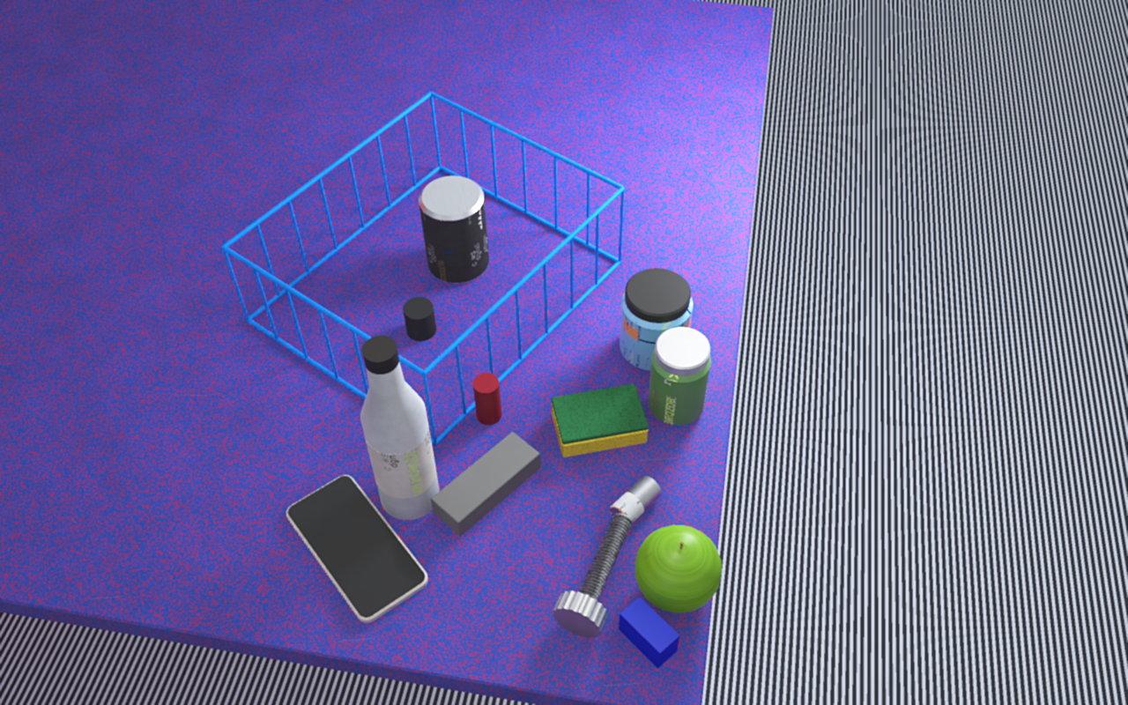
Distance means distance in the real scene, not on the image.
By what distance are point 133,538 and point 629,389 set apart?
52.2 centimetres

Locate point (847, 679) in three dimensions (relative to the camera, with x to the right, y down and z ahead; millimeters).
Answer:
(459, 530, 1794)

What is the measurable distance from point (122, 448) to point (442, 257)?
40.4 centimetres

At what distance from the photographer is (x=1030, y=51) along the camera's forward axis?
2.88 meters

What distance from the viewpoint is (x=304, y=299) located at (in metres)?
1.14

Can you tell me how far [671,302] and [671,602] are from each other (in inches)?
12.76

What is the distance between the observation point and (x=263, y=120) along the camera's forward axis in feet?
4.97

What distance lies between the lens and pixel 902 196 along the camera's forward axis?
2.53m

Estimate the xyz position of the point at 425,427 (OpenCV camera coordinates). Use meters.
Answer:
(-0.129, 0.070, 1.026)

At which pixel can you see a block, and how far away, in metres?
(649, 632), 0.994 metres

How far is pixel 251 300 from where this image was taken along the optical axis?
1301mm

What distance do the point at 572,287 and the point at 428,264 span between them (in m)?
0.18

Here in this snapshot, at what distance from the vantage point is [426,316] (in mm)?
1231

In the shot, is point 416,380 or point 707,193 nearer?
point 416,380

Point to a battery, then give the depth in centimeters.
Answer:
(637, 498), 109.2 centimeters

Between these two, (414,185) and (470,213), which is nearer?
(470,213)

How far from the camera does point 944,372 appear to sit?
220.1cm

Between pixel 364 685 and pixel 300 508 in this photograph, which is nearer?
pixel 300 508

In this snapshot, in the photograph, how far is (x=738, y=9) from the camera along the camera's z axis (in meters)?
1.68
